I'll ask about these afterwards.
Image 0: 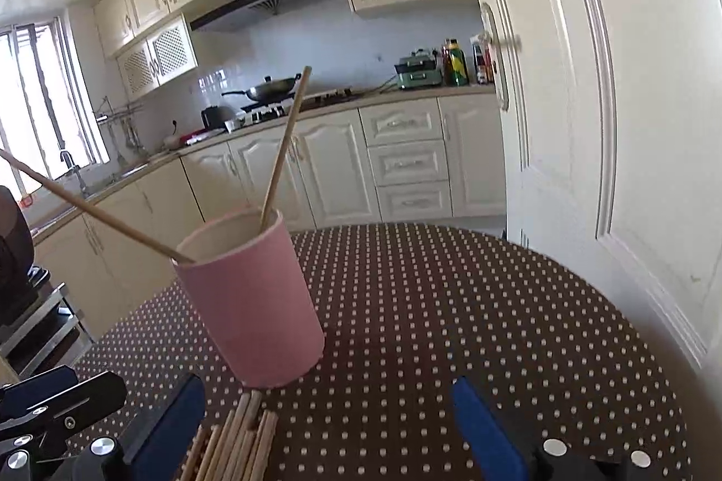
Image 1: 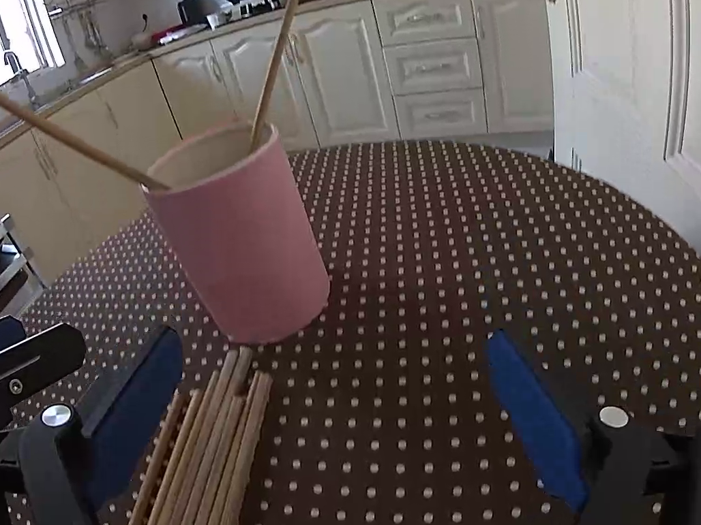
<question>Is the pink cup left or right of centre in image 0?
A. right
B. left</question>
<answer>B</answer>
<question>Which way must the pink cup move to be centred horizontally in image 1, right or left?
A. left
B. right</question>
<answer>B</answer>
